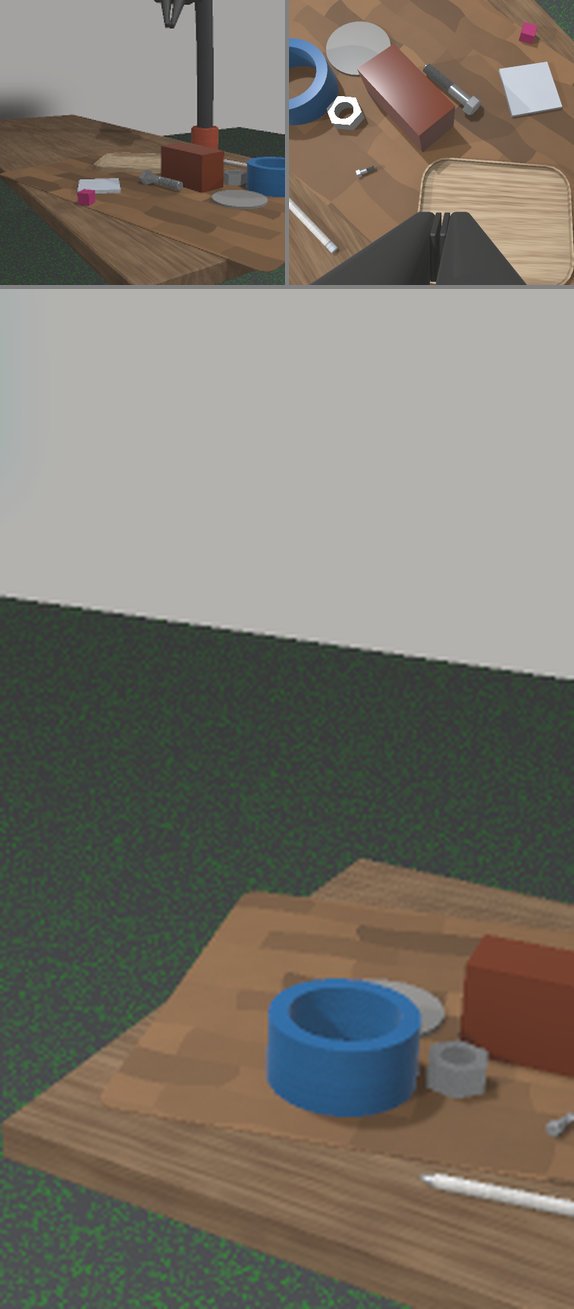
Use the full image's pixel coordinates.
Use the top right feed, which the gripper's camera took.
### What is the two-direction offset between the gripper axis and the roll of tape?
182 millimeters to the left and 36 millimeters up

### How far is the tile @ 530,89 from the end of the gripper fingers?
391 millimeters

### Robot, is the nut under 800 millimeters from your finger tips? Write 1 for yes and 0 for no.
1

### what's the forward distance to the roll of tape from the fingertips along the tool axis
299 millimeters

### Looking at the image, does the block @ 408,97 sit to the right of the end effector? Write 1 for yes and 0 for no.
0

### In the wrist camera image, does the gripper need to move up or down to point straight at the block @ 408,97?
Up

